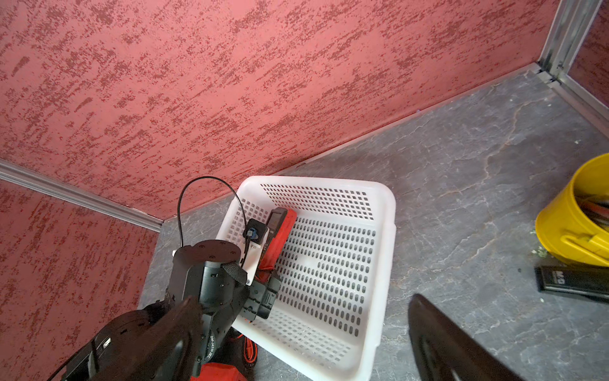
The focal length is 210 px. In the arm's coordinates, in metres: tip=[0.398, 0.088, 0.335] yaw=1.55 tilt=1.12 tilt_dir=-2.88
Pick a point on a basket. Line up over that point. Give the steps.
Basket: pixel (322, 328)
Spot straight below the gripper: (406, 331)
Offset right in the picture ≈ -0.135 m
Offset up in the picture ≈ 0.003 m
Picture right, in the arm's axes = (cos(yaw), sin(yaw)) = (cos(1.55), sin(1.55)) = (0.021, 1.000)
Picture up, in the arm's axes = (-sin(yaw), cos(yaw)) = (-1.000, 0.021)
Move = offset right × picture right + offset up × picture up = -0.135 × (0.021, 1.000) + 0.003 × (-1.000, 0.021) = (-0.006, -0.135) m
Target = tip + move = (0.398, 0.088) + (-0.006, -0.135) = (0.392, -0.047) m
Length of the move = √((-0.006)² + (-0.135)²) = 0.135 m
Lined up to begin with (within 0.02 m)? 0.135 ≥ 0.02, so no
